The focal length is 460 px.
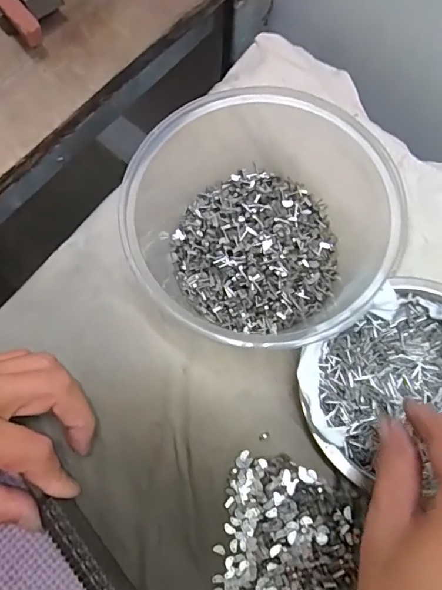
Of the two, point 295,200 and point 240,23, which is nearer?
point 295,200

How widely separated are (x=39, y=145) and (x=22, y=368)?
0.142 metres

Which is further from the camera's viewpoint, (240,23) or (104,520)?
(240,23)

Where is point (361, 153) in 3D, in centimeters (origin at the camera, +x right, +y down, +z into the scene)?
(7.4, -7.4, 24.1)

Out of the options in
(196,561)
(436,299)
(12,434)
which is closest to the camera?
(12,434)

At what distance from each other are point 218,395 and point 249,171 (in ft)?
0.464

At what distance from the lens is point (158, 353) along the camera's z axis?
27.9 cm

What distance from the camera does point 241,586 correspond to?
24.2 cm

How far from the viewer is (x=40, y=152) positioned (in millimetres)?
295

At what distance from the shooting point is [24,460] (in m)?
0.221

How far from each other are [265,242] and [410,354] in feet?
0.356

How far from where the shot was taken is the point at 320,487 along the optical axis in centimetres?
25.5

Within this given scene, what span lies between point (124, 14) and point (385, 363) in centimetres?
28.7

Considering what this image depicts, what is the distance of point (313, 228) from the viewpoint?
11.20 inches

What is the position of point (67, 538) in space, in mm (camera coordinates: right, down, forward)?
(-79, 126, 238)

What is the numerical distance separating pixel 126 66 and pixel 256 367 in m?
0.216

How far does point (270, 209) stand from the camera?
0.927 feet

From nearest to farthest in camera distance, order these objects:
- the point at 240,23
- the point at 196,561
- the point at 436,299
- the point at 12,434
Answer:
1. the point at 12,434
2. the point at 196,561
3. the point at 436,299
4. the point at 240,23

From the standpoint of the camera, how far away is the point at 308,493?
253 mm

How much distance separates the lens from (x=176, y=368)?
0.274 m

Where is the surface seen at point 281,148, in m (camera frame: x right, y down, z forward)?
(0.038, -0.091, 0.285)

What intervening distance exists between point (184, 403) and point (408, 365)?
0.438 feet

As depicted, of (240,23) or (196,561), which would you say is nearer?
(196,561)
